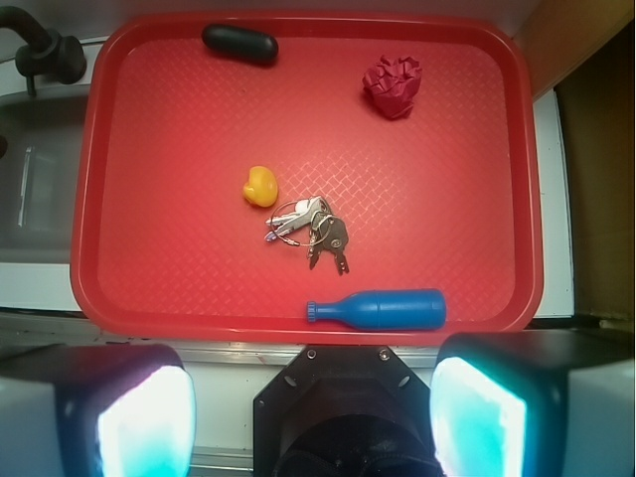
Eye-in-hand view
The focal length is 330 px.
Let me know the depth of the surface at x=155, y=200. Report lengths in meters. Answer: 0.313 m
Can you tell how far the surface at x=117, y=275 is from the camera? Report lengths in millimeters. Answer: 308 mm
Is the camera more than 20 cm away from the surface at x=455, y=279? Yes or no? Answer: yes
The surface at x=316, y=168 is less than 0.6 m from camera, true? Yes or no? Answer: yes
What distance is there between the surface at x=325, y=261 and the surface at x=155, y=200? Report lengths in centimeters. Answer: 17.4 cm
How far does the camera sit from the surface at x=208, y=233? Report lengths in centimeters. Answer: 31.0 cm
